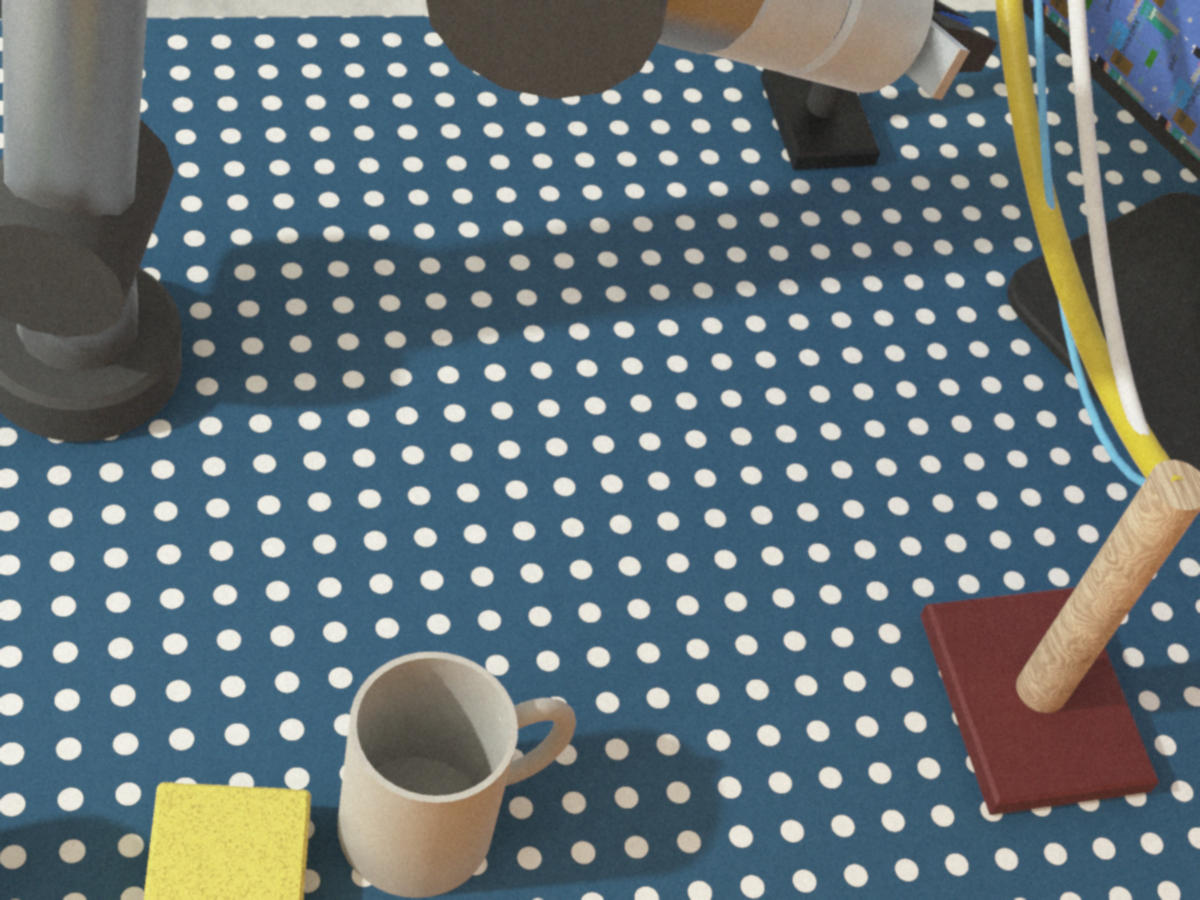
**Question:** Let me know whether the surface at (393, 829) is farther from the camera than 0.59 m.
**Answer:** Yes.

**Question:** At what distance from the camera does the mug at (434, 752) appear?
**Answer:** The range from the camera to the mug at (434, 752) is 0.968 m.

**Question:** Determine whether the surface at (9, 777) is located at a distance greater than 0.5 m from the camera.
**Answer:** Yes.

